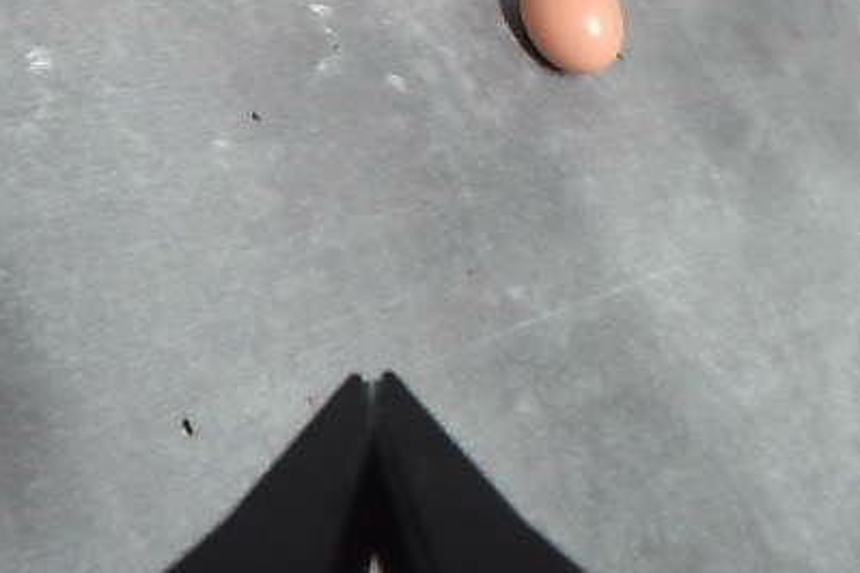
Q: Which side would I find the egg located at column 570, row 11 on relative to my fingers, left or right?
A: right
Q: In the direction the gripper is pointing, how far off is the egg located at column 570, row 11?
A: approximately 34.3 cm
